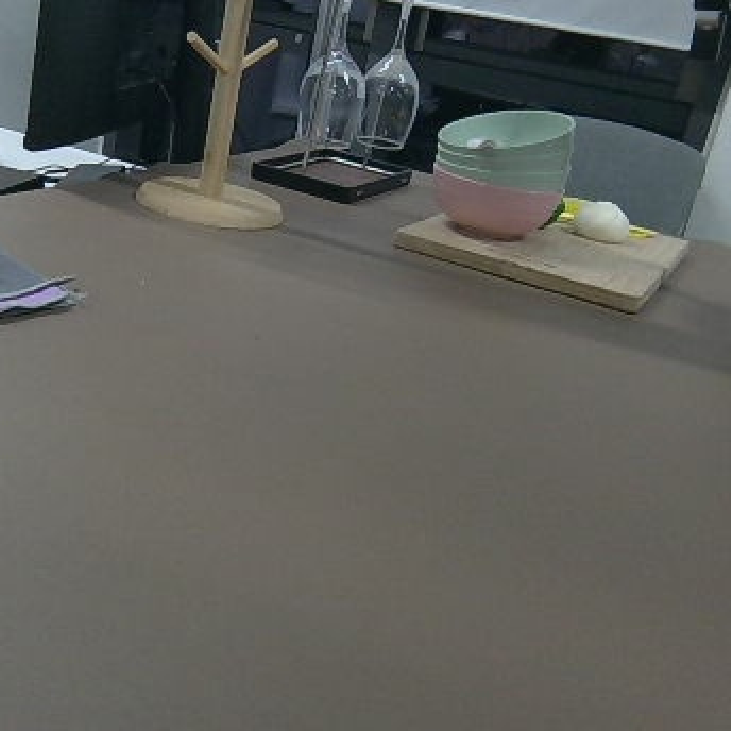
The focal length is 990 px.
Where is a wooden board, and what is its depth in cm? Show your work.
Location: (617, 277)
Opposite edges: (424, 254), (667, 275)
Apparent span = √((667 − 424)² + (275 − 254)²) = 244 px
Real span ≈ 24.2 cm
Distance from the camera = focal length × real span ÷ apparent span = 990 × 24.2 ÷ 244 = 98.2 cm
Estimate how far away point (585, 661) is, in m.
0.40
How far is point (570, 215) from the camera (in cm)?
113.3
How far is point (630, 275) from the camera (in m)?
0.94
